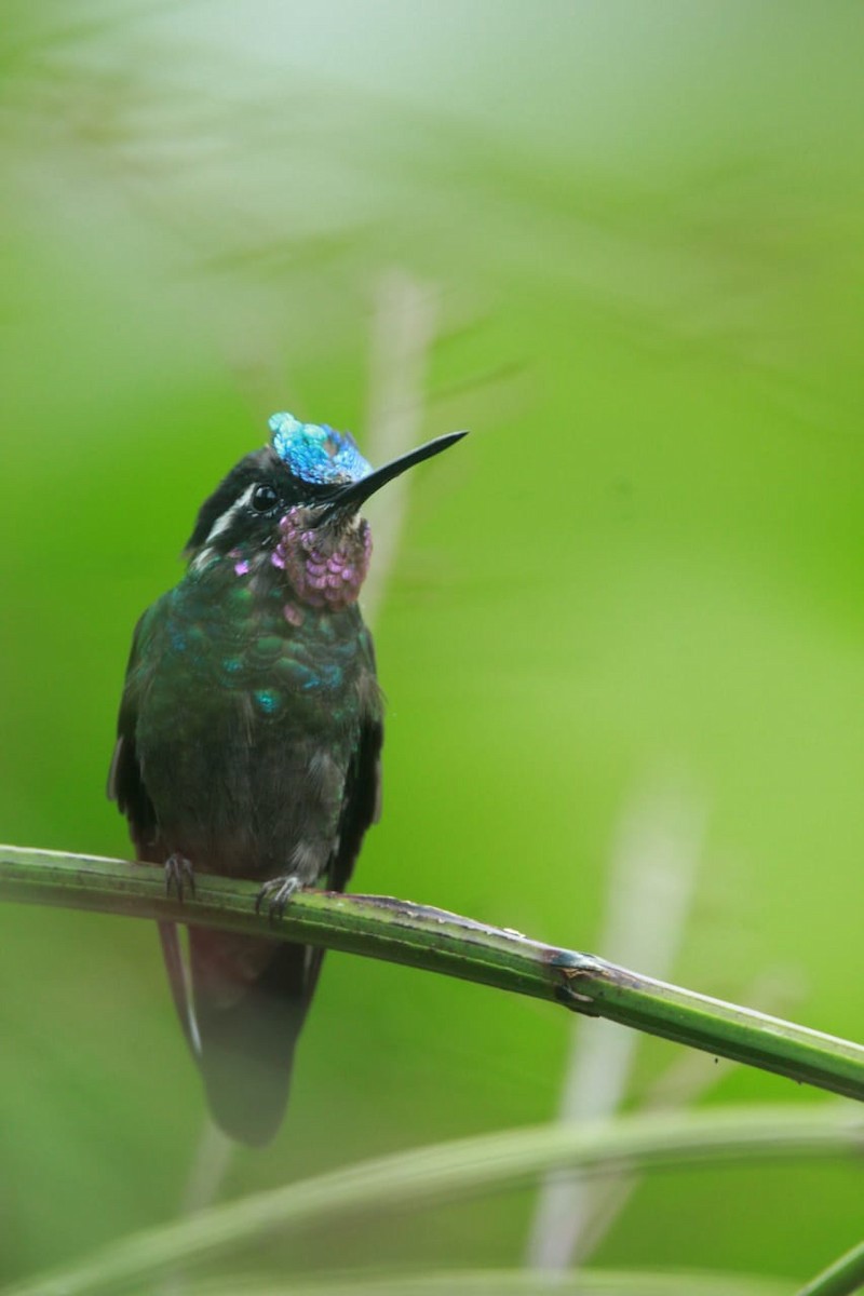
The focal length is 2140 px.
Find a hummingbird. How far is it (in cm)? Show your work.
Location: (258, 740)
Opposite edges: (221, 1123), (289, 414)
Size in pixels = sqrt((289 - 221)^2 + (1123 - 414)^2) = 712 px
Physical size ≈ 8.9 cm
Depth = focal length * physical size / size in pixels = 2140 * 8.9 / 712 = 26.8 cm
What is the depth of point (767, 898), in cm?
23.5
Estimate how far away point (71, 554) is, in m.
0.217
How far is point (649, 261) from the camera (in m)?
0.232
